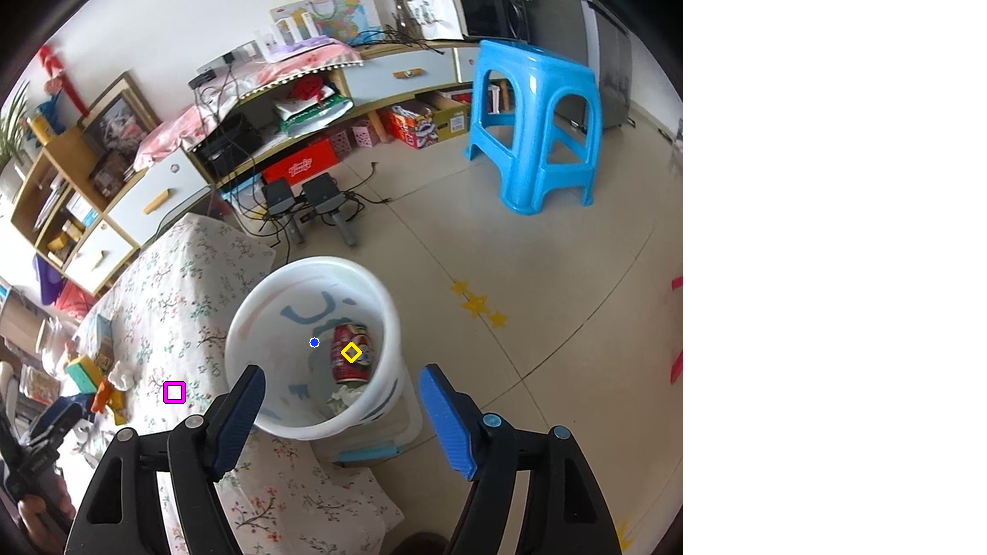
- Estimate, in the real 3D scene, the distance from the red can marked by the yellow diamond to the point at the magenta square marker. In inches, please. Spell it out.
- ten inches
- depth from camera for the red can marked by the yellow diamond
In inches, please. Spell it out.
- fifteen inches
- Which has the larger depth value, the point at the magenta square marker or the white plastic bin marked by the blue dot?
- the white plastic bin marked by the blue dot
